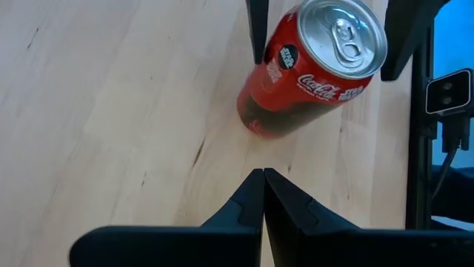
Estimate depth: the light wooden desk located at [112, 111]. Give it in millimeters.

about 206mm

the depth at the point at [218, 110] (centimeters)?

about 23.0cm

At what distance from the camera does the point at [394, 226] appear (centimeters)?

about 25.0cm

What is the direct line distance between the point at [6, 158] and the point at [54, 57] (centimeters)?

about 9.0cm

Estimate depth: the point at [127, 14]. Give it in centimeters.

about 22.9cm

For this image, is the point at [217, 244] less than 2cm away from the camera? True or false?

false

